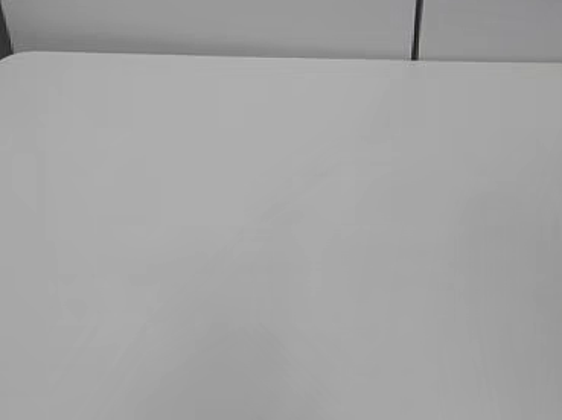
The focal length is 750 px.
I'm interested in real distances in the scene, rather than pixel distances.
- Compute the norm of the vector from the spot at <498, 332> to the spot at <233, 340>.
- About 0.145 m apart.
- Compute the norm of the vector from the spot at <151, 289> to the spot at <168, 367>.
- About 0.054 m apart.
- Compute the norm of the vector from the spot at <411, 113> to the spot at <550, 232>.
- About 0.142 m apart.
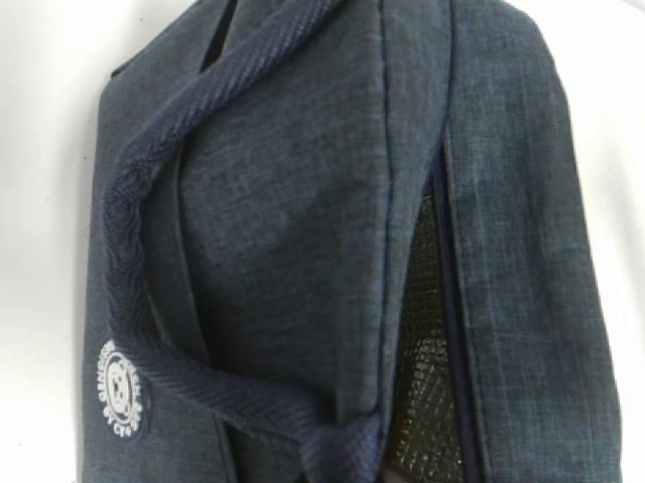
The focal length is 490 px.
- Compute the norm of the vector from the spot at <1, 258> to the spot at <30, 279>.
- About 0.018 m apart.
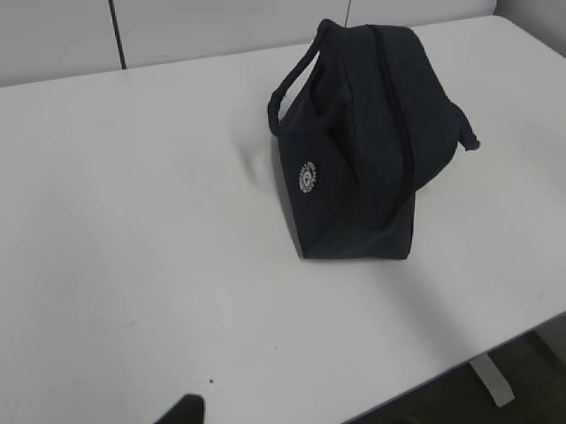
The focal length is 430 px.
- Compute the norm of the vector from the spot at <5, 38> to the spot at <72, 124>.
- About 0.130 m apart.
